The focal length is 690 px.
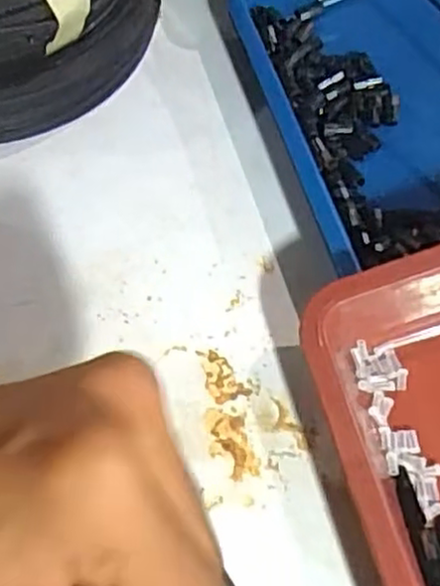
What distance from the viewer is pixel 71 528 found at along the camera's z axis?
141 mm

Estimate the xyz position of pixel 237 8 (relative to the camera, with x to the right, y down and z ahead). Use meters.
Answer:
(0.010, -0.182, 0.438)

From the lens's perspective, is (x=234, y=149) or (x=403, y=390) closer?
(x=403, y=390)

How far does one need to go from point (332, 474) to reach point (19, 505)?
21.8 cm

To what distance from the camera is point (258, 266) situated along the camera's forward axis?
1.255 ft

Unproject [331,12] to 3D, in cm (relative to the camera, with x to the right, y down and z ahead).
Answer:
(7.1, -18.5, 45.9)

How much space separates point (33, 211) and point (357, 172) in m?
0.186

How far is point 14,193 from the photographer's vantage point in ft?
1.219

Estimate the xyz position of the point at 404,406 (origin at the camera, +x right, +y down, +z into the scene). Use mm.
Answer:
(87, 54, 353)

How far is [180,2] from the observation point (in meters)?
0.471

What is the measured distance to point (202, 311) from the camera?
0.362 m

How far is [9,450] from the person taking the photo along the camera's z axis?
0.149 meters

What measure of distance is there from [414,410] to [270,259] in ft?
0.344

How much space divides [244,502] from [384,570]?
6.4 centimetres

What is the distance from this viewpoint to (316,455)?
341 mm

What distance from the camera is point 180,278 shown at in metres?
0.368

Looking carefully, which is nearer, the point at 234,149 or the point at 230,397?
the point at 230,397

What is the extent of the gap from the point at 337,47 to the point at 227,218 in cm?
14.3

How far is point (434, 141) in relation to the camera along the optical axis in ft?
1.357

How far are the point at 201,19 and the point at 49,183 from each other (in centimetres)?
17.1
